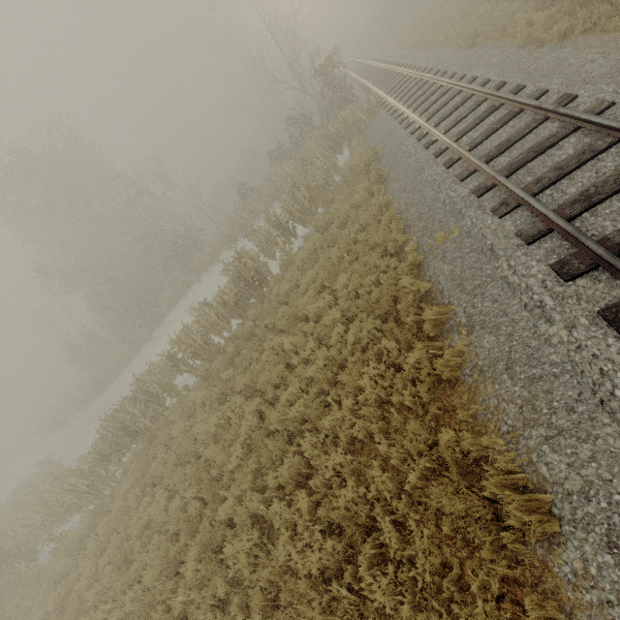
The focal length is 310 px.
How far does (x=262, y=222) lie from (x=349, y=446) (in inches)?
865

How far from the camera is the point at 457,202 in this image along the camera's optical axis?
7.14 m

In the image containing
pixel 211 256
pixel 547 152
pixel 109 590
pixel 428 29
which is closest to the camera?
pixel 547 152

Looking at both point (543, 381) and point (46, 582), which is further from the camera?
point (46, 582)

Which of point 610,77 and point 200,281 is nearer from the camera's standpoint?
point 610,77

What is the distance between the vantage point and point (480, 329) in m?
5.00

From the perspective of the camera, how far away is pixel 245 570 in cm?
537

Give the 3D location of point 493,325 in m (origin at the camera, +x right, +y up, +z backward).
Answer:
(2.86, -0.25, -4.84)

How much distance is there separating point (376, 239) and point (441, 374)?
4.86 metres

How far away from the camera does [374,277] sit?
8.27 meters

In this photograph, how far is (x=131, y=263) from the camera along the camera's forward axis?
3272cm

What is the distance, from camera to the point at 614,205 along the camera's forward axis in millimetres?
4438

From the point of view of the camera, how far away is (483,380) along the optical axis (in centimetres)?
457

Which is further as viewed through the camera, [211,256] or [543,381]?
[211,256]

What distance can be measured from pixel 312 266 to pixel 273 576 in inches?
360

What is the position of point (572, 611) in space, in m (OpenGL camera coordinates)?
(2.43, -2.80, -2.88)

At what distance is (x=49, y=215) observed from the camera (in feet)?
86.6

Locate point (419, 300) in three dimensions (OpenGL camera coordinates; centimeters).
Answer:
(244, 20, -688)

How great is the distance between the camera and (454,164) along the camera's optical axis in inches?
319

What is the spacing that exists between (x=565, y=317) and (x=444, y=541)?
11.0 ft

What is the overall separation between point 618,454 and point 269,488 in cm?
598

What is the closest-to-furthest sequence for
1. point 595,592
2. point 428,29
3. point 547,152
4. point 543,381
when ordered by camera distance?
point 595,592 < point 543,381 < point 547,152 < point 428,29
